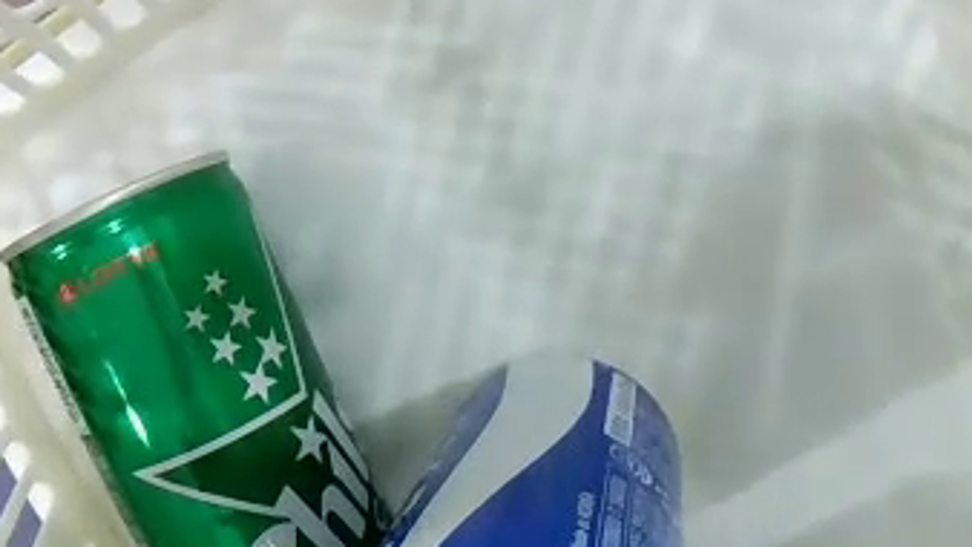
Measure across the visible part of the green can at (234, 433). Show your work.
True size ~ 4.8 cm
Opposite edges: (111, 488), (332, 390)
Apparent size = sqrt((332 - 111)**2 + (488 - 390)**2) = 242 px
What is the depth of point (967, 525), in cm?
22.6
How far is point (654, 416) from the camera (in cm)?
21.2
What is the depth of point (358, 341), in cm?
23.0
